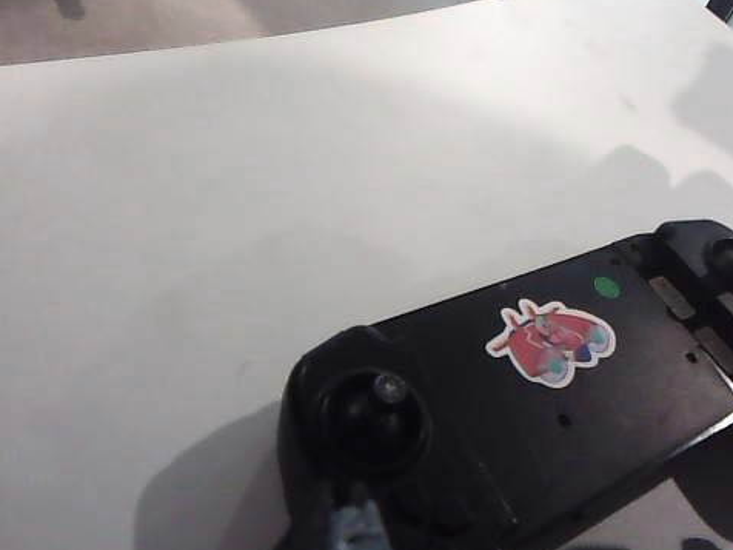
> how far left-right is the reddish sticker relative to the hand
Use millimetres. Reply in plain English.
60mm to the right, roughly.
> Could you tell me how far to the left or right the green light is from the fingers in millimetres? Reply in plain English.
85mm to the right to line up with the green light.
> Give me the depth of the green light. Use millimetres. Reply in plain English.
271mm, roughly.
